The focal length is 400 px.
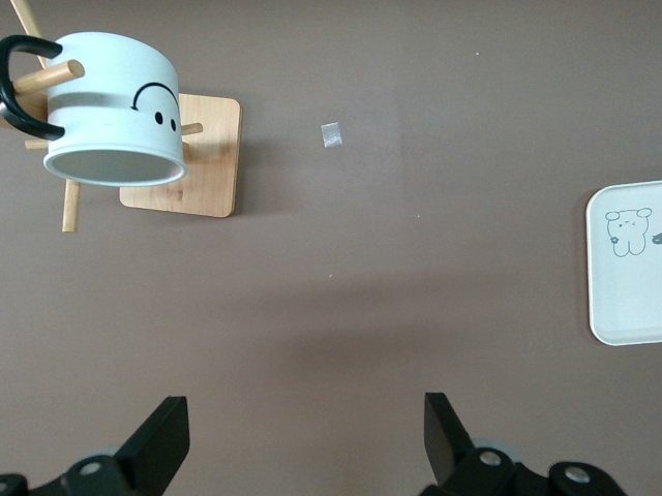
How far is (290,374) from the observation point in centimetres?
58.8

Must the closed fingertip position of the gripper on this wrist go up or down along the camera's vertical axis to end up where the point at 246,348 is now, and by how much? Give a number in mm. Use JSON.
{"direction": "down", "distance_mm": 79}

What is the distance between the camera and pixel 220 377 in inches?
23.39

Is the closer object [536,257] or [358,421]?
[536,257]

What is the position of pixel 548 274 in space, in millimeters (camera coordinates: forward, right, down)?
(550, 296, 30)

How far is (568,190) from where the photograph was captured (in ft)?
1.76

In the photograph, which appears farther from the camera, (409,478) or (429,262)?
(409,478)

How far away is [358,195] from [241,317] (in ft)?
0.80

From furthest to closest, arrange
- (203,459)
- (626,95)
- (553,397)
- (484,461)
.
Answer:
(203,459), (553,397), (626,95), (484,461)

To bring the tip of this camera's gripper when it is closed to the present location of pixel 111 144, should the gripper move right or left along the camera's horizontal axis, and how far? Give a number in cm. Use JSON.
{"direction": "left", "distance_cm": 13.8}

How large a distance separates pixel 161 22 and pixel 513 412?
2.413 ft

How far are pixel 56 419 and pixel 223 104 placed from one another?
54.4cm

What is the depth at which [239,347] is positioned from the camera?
1.926 feet

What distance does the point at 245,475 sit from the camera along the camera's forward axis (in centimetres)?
61.2

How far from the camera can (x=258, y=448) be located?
60.5 centimetres

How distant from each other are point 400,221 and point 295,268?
0.528 ft

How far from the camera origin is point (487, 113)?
529mm

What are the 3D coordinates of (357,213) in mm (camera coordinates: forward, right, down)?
(554, 32, -54)

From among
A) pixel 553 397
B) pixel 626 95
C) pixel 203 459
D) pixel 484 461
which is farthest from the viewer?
pixel 203 459

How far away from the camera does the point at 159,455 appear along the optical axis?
125 mm

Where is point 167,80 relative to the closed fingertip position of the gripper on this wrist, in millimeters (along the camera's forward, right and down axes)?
(137, -117, -193)

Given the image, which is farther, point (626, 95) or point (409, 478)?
point (409, 478)

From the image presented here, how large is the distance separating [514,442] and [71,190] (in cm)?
63.6

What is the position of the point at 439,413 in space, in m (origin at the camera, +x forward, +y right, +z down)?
(0.131, 0.034, 0.053)

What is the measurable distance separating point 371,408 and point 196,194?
0.40 meters

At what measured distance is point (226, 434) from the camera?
0.60m

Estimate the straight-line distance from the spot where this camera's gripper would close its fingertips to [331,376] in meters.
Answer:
0.44
